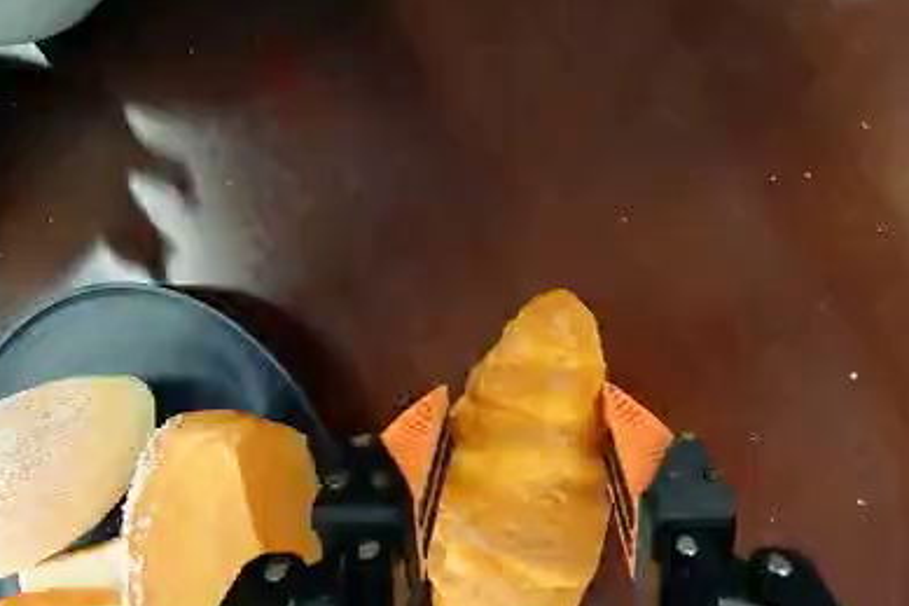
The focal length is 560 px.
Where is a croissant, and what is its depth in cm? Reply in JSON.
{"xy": [522, 536], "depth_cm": 17.0}
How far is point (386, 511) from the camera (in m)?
0.122
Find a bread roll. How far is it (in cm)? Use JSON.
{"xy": [211, 536], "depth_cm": 18.8}
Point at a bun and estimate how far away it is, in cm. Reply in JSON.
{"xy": [36, 478], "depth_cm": 21.8}
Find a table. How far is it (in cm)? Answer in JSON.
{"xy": [830, 419], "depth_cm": 18.6}
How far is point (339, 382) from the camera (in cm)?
23.8
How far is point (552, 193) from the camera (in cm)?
21.4
